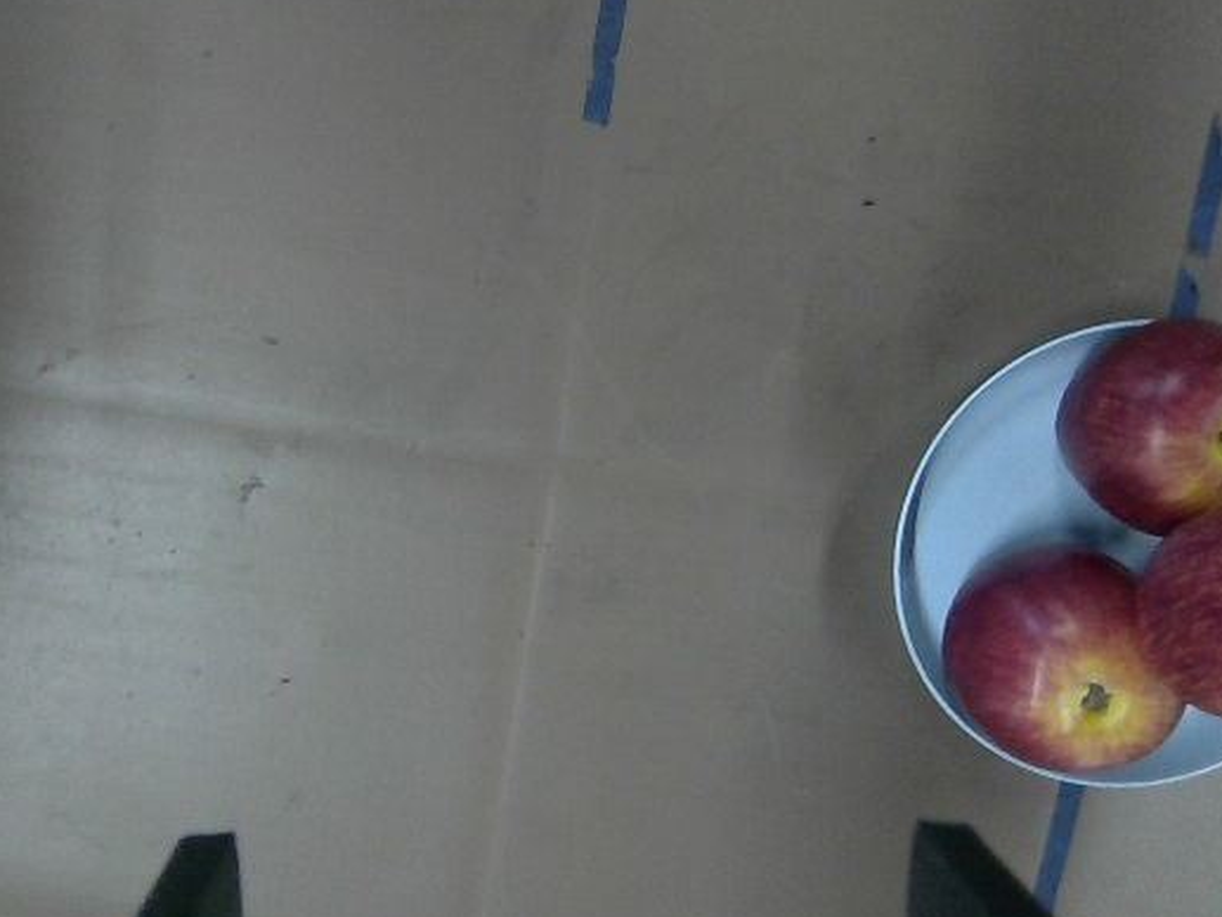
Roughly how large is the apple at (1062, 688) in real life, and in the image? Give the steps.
True size: about 7.8 cm
Edges: (1012, 554), (1093, 769)
Size in the image = sqrt((1093 - 1012)^2 + (769 - 554)^2) = 230 px
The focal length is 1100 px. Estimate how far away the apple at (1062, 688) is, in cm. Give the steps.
Distance = focal length * true size / size in the image = 1100 * 7.8 / 230 = 37.3 cm
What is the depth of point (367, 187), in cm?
42.8
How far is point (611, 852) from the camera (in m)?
0.464
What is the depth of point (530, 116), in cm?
42.2
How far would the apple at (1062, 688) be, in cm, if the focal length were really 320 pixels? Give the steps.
Distance = focal length * true size / size in the image = 320 * 7.8 / 230 = 10.9 cm
